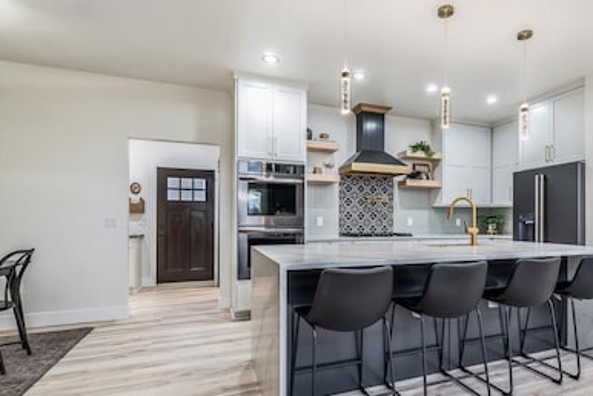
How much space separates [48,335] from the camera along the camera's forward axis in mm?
3789

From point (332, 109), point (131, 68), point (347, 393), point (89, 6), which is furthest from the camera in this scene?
point (332, 109)

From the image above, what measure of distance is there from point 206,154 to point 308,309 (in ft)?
17.4

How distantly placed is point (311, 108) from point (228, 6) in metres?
2.29

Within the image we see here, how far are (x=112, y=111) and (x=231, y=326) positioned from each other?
8.43ft

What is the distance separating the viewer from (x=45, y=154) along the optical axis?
4299 millimetres

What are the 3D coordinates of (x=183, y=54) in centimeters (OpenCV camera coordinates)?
(-96, -128, 377)

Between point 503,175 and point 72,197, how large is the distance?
17.2 feet

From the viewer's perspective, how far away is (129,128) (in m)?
4.51

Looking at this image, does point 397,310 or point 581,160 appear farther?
point 581,160

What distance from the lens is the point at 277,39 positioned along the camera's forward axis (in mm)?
3342

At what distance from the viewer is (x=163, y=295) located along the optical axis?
5.73 m

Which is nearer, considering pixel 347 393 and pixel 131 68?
pixel 347 393

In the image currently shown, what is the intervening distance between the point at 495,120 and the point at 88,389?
5.46m

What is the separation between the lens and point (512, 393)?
2026 millimetres

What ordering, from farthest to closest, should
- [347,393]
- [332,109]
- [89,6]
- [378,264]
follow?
[332,109] > [89,6] > [347,393] > [378,264]

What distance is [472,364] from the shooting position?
2.49m

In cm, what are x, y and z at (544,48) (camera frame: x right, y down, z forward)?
(216, -130, 307)

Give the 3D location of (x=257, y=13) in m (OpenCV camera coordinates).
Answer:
(-0.24, -1.33, 2.95)

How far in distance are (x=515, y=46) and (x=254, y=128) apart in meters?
2.62

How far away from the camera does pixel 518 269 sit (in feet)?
6.76

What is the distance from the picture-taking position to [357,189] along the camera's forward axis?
5231 millimetres

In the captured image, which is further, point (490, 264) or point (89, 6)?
point (89, 6)
